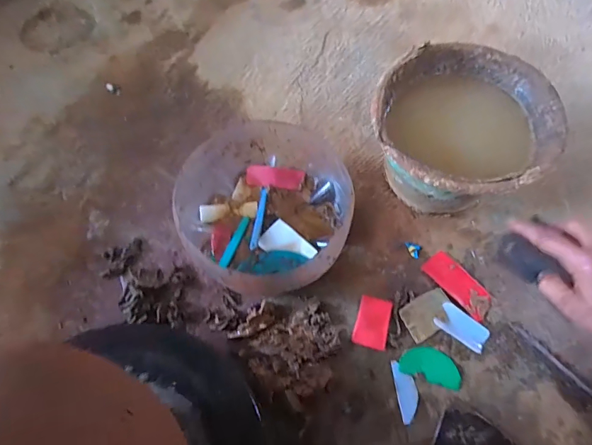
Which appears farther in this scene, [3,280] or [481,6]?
[481,6]

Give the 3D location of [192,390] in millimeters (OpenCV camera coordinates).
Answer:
(-122, 197, 464)

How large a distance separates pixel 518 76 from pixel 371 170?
0.256 metres

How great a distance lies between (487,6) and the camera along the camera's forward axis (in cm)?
85.9

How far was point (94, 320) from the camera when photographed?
57.9cm

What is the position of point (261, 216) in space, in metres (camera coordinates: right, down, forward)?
(-0.054, -0.010, 0.626)

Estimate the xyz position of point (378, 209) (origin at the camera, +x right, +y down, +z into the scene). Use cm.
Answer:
(13.6, -2.2, 65.4)

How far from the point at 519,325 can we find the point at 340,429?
0.298 meters

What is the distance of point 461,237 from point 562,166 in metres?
0.228

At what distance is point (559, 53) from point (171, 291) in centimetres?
87.3

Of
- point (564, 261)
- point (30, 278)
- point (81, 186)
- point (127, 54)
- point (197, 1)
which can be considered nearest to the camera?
point (564, 261)

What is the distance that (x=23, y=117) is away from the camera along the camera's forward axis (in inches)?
28.23

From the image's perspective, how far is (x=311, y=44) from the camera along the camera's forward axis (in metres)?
0.826

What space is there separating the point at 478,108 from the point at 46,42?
82.8cm

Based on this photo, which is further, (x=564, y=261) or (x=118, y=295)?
(x=118, y=295)

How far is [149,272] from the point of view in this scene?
1.969ft

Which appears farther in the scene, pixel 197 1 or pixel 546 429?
pixel 197 1

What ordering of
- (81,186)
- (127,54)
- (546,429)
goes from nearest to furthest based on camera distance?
(546,429) → (81,186) → (127,54)

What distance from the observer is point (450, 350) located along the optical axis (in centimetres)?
56.1

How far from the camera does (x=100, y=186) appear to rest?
0.670 metres

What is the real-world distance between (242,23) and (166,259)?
1.797ft

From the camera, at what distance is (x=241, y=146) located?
24.86 inches

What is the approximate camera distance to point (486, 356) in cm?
55.9
